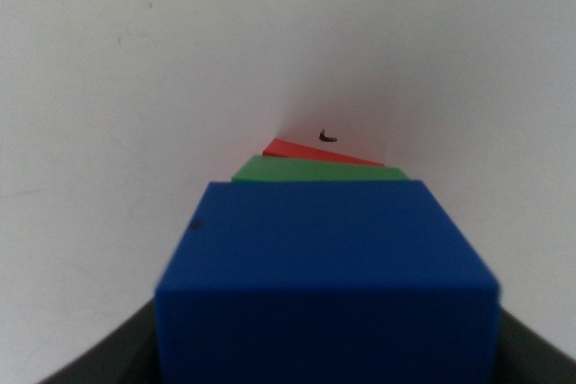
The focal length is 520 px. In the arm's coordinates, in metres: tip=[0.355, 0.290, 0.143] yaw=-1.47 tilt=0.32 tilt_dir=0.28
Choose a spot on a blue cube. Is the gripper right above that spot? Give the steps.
Blue cube: at (322, 269)
Going straight down, the gripper lands at: (316, 244)
Gap right in the image ≈ 0.002 m
Gap up in the image ≈ 0.020 m, after correcting for the viewing angle (in raw pixels, the point is below the landing spot)
Image right, in the arm's axes = (cos(yaw), sin(yaw)) = (cos(-1.47), sin(-1.47)) = (0.101, -0.995)
Image up, in the arm's axes = (-sin(yaw), cos(yaw)) = (0.995, 0.101)
Move = gap right × image right + gap up × image up = 0.002 × (0.101, -0.995) + 0.020 × (0.995, 0.101) = (0.020, 0.000) m
Target = tip + move = (0.355, 0.290) + (0.020, 0.000) = (0.375, 0.290) m
Length of the move = √(0.020² + 0.000²) = 0.02000 m
Lined up (within 0.02 m)? 0.02000 ≥ 0.02, so no
